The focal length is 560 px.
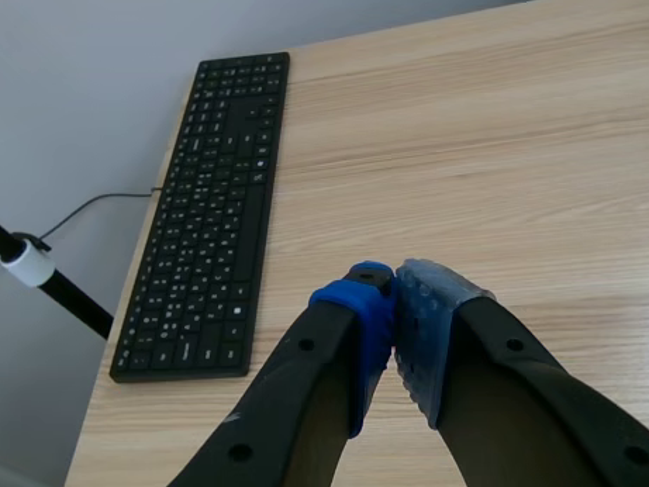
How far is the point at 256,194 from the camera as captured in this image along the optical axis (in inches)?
20.77

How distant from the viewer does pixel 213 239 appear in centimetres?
50.3

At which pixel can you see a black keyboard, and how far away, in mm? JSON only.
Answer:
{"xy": [211, 217], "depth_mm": 518}

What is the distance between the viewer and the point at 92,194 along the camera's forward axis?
685mm

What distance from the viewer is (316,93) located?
0.617 m

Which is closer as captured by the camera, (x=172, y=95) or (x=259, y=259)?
(x=259, y=259)

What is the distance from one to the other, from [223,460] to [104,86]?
25.96 inches

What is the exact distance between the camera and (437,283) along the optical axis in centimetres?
7.9

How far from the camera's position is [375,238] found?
18.62 inches

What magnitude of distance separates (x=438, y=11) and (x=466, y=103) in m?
0.481

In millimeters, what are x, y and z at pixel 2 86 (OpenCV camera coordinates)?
(-320, -156, 566)

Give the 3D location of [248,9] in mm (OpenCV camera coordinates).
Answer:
(-95, -294, 705)

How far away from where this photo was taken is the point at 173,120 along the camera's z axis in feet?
2.324

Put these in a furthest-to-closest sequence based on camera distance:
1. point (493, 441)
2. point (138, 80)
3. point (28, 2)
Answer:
point (138, 80), point (28, 2), point (493, 441)

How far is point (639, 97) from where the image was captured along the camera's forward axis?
1.602ft

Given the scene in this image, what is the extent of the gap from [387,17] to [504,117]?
0.430m

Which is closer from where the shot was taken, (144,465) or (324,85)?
(144,465)

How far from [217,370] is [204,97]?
34.1 centimetres
